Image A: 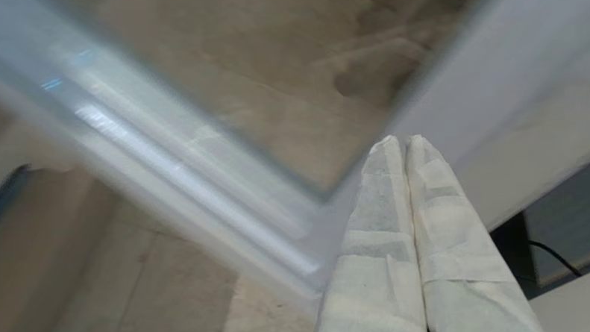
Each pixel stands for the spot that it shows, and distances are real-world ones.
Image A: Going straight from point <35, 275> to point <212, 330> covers 0.5 meters.
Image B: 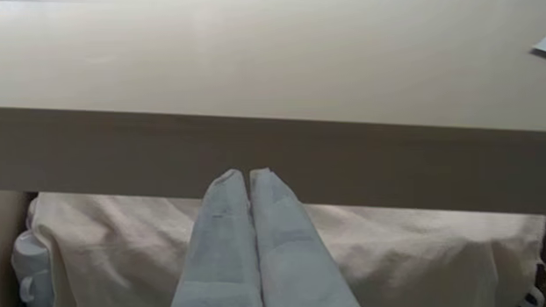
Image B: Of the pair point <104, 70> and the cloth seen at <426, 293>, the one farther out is the cloth seen at <426, 293>.
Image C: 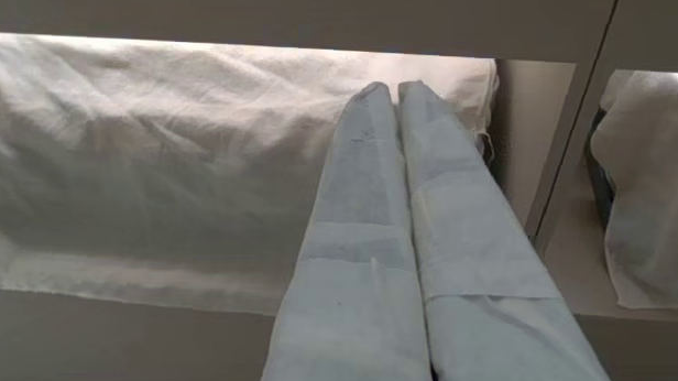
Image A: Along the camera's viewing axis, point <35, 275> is 0.8 meters out.
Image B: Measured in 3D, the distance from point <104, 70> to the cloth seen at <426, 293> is 0.5 meters.
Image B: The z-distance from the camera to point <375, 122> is 0.5 meters.
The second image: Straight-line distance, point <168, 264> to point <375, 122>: 0.4 meters.
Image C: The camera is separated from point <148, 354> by 1.1 meters.
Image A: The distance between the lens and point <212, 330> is 1.2 meters.
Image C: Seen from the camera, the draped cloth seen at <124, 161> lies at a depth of 0.9 meters.
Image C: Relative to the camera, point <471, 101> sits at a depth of 0.9 meters.
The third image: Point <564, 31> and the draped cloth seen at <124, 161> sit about 0.6 meters from each other.
